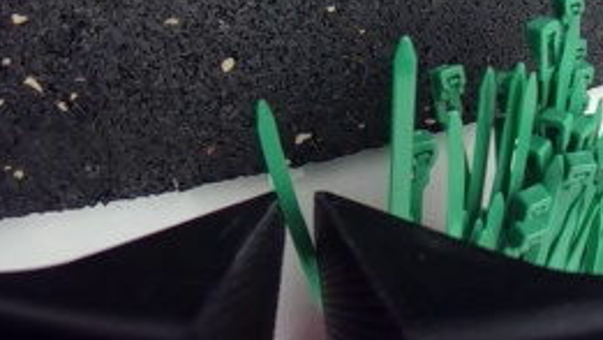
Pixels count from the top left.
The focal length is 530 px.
Compute the depth of point (456,123) in camera coordinates.
Answer: 12.9 cm
Compute the depth of point (165,10) in camera coordinates.
Answer: 15.8 cm
Compute the depth of point (389,100) in camera coordinates.
Answer: 19.9 cm
